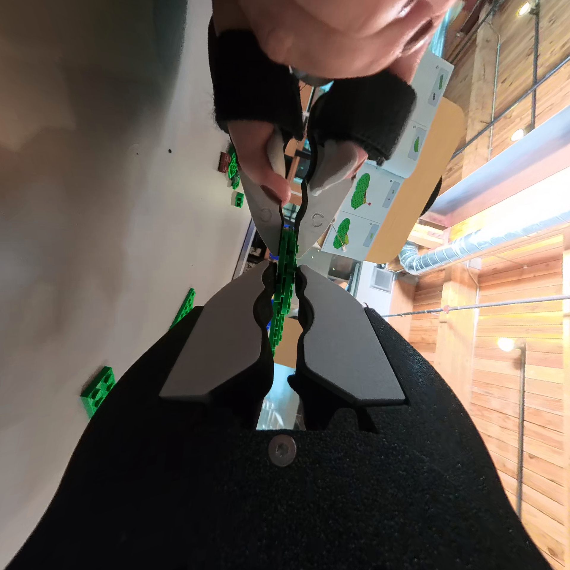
Input: How far into the scene is the spot at pixel <233, 174>, counting from the camera?
[A] 159 millimetres
[B] 240 millimetres
Output: B
Input: I'd like the distance from the camera to the spot at pixel <496, 283>.
[A] 2857 millimetres
[B] 629 millimetres
[C] 1341 millimetres
Output: A
Input: what is distance between the spot at pixel <496, 283> and the spot at pixel <88, 339>
[A] 3796 millimetres
[B] 8185 millimetres
[C] 1761 millimetres
Output: A
Input: Does the spot at pixel <88, 339> lie farther from the camera than the spot at pixel <63, 285>?
[A] No
[B] Yes
Output: B
Input: the depth at the spot at pixel <337, 408>?
[A] 17 millimetres
[B] 9 millimetres
[C] 66 millimetres
[D] 33 millimetres
Output: C
